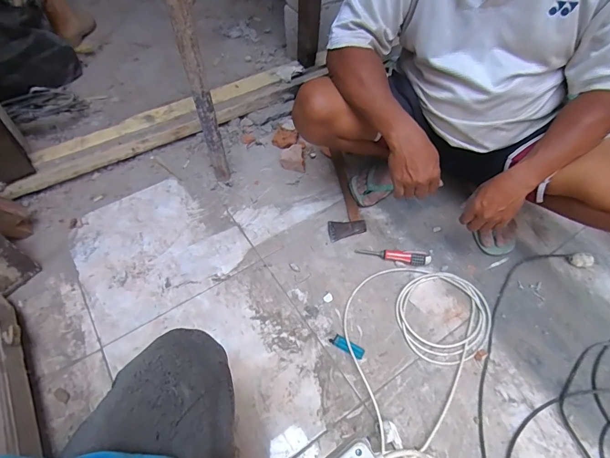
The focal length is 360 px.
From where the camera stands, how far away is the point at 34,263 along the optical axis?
0.871m

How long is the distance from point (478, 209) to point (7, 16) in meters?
1.494

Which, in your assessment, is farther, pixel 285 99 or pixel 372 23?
pixel 285 99

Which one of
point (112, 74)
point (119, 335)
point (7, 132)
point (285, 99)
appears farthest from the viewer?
point (112, 74)

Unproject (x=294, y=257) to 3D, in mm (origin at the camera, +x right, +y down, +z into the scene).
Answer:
(-26, 71, 903)

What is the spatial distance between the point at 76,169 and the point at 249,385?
0.786 metres

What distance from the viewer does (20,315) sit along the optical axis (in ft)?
2.654

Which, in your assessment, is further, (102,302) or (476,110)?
(102,302)

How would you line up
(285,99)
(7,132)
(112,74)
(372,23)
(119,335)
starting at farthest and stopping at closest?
(112,74) > (285,99) > (7,132) > (119,335) > (372,23)

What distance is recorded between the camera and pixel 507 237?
3.026 ft

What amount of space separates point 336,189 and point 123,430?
788 mm

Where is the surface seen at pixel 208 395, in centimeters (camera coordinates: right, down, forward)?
(-10.6, 18.4, 39.7)

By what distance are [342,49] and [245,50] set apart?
0.866 metres

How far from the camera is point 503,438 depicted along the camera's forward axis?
67.5 centimetres

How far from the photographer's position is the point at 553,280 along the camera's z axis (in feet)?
2.837

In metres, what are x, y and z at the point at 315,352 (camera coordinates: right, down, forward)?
(0.023, 0.263, 0.769)

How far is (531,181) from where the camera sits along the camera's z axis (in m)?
0.703

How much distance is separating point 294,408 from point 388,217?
0.534 meters

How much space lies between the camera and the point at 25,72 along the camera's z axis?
1200 millimetres

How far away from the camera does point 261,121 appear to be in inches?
46.63

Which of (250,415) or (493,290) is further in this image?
(493,290)

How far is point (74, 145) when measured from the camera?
1.034 m

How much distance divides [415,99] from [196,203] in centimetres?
62.0
